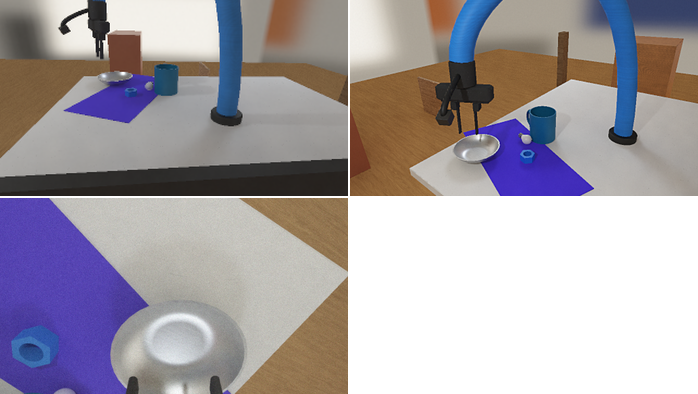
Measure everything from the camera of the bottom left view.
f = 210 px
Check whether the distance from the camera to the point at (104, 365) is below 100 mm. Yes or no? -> no
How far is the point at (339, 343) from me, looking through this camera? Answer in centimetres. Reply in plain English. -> The estimated depth of the point at (339, 343) from the camera is 133.5 cm.
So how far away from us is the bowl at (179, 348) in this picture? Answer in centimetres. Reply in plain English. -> The bowl at (179, 348) has a depth from the camera of 25.1 cm.
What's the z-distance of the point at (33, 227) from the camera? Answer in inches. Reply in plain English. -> Along the camera's viewing axis, the point at (33, 227) is 7.6 in out.
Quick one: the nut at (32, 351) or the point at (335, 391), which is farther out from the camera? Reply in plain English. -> Ranking the point at (335, 391) and the nut at (32, 351) by depth, the farther comes out as the point at (335, 391).
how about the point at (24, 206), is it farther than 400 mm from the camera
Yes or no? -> no
